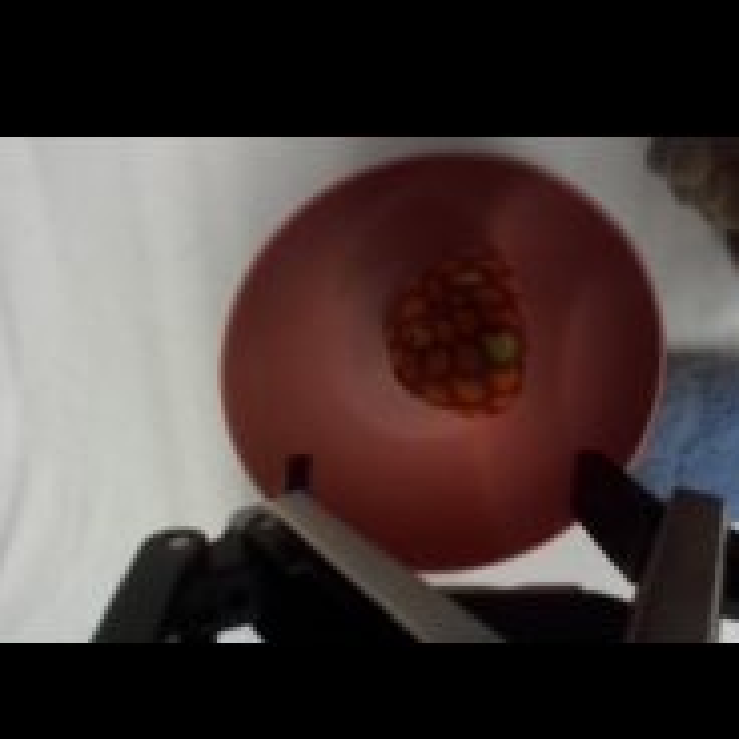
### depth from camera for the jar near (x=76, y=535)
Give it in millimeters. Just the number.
no jar in this image

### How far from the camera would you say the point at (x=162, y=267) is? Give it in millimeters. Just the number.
232

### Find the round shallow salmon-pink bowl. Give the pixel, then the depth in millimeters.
(x=319, y=323), 232 millimeters

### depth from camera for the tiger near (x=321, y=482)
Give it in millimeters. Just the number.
no tiger in this image

